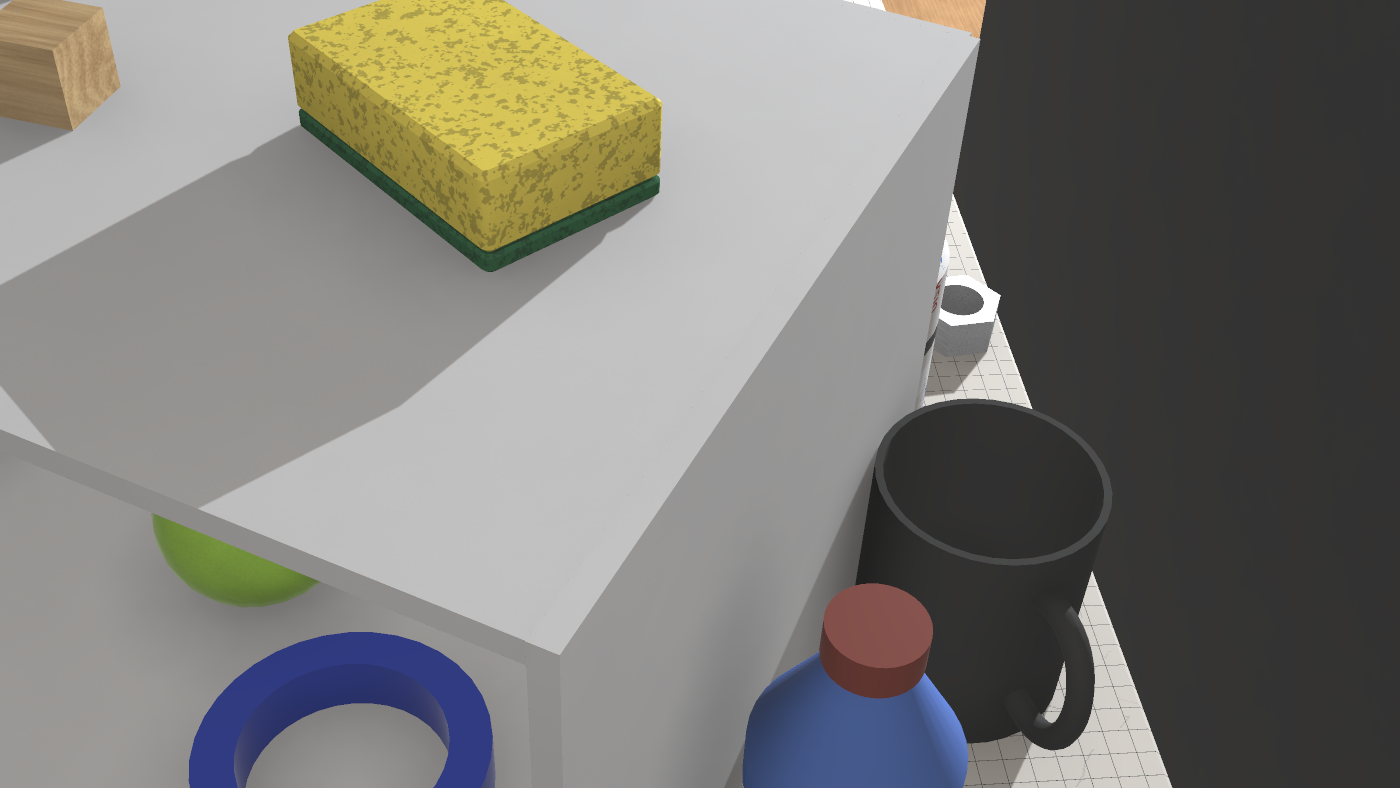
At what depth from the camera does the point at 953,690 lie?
60.3cm

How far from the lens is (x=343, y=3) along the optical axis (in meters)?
0.54

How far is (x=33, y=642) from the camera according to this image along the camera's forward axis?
2.068 feet

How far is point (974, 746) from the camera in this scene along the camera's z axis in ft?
2.04

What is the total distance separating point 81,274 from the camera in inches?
16.61

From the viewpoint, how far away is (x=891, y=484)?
62.6 cm

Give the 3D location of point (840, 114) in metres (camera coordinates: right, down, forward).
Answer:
(0.044, -0.088, 0.498)

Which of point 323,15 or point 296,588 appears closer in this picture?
point 323,15

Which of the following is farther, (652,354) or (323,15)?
(323,15)

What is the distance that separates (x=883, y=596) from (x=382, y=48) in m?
0.21

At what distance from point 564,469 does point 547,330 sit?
52mm

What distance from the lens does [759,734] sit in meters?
0.46

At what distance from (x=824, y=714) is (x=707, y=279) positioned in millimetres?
125

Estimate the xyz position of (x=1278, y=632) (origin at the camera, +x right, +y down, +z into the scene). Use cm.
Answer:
(41.7, 17.2, 114.6)

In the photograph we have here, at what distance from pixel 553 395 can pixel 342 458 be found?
0.177ft

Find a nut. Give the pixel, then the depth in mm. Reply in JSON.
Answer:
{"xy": [965, 317], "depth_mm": 791}

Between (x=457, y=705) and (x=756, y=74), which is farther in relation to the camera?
(x=457, y=705)

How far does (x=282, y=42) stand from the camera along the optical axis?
0.52m
